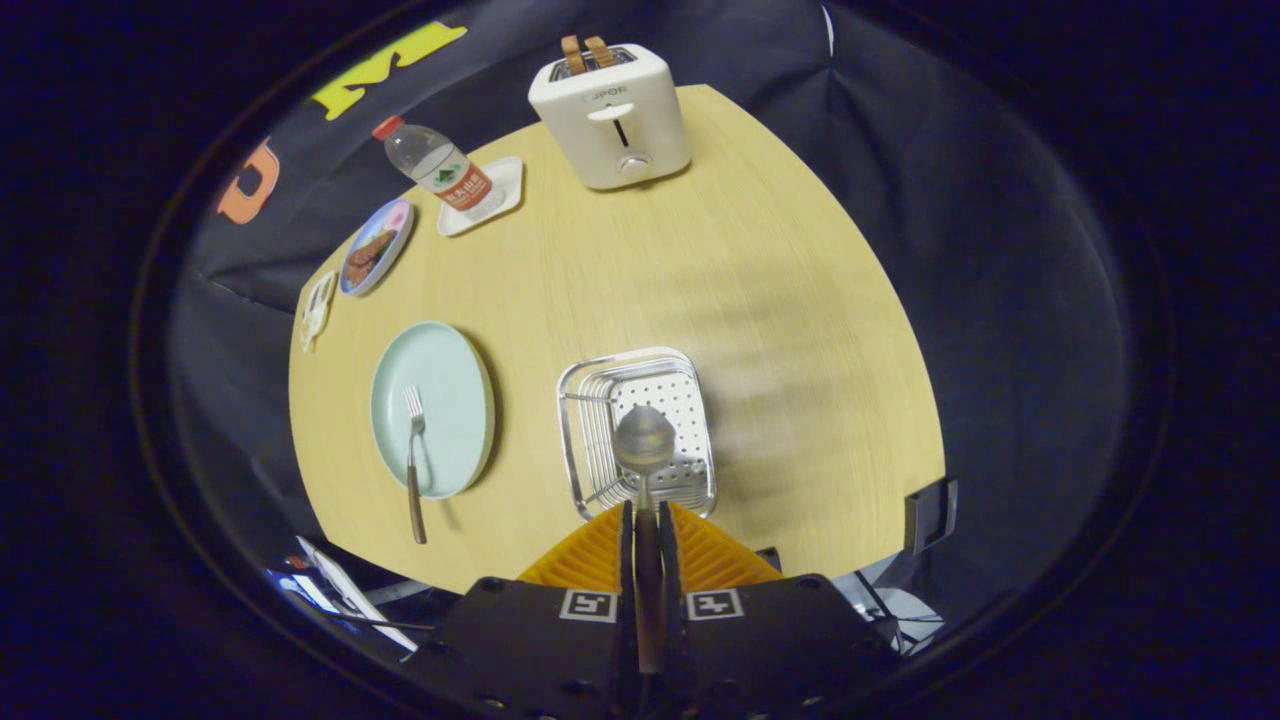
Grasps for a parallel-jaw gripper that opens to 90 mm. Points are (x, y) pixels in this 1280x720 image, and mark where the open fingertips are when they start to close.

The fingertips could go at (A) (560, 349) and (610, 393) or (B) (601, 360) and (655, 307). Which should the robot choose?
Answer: A

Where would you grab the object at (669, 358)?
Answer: [[555, 361], [615, 405]]

